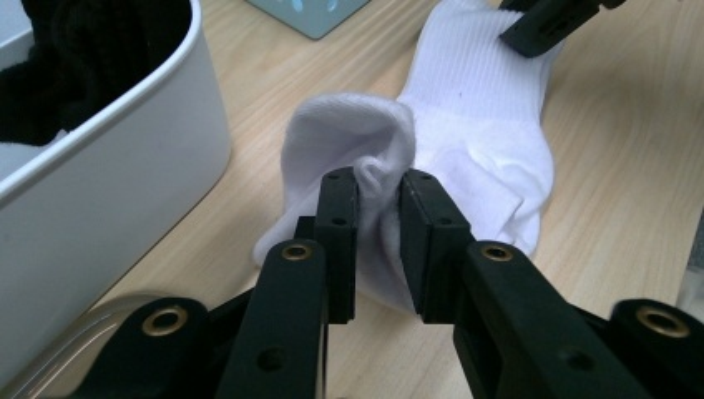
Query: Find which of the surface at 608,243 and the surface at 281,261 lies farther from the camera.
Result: the surface at 608,243
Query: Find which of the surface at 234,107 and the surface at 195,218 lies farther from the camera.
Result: the surface at 234,107
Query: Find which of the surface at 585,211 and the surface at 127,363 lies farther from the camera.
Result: the surface at 585,211
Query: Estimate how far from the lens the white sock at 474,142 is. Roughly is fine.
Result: roughly 18 cm
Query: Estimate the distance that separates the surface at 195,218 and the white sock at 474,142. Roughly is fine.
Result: roughly 14 cm
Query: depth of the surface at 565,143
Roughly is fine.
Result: roughly 20 cm
